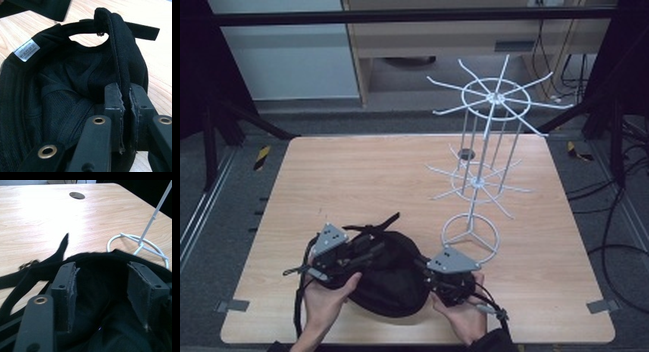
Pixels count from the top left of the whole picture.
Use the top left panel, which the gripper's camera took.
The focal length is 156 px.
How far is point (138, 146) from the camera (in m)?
0.078
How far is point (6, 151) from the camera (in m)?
0.118
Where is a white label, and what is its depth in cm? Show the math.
Location: (25, 50)
Opposite edges: (18, 57), (35, 43)
Size in the image = √((35 - 18)² + (57 - 43)²) = 22 px
Real size ≈ 2.8 cm
Distance = focal length · real size / size in the image = 156 · 2.8 / 22 = 19.9 cm
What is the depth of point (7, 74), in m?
0.183
